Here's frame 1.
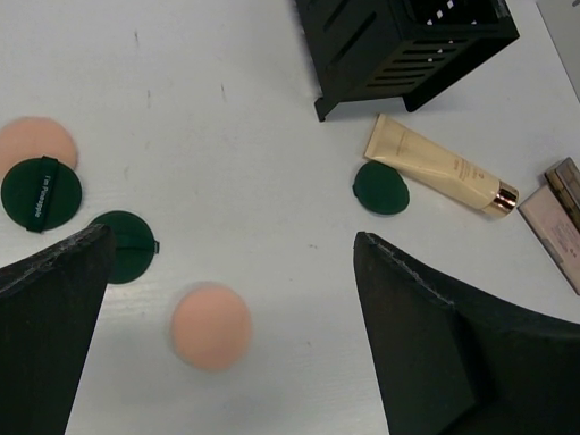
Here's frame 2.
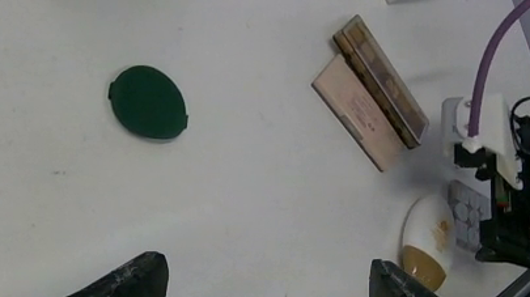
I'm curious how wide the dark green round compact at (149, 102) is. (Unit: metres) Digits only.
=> 0.054
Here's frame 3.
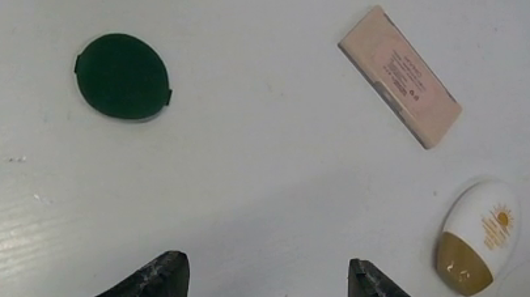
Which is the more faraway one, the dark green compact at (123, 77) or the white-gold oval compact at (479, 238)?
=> white-gold oval compact
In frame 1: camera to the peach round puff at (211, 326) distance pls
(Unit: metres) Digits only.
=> 0.328
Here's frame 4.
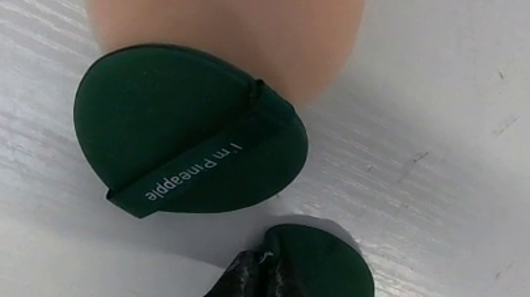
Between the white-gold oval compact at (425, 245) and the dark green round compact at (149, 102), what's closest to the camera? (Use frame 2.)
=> dark green round compact
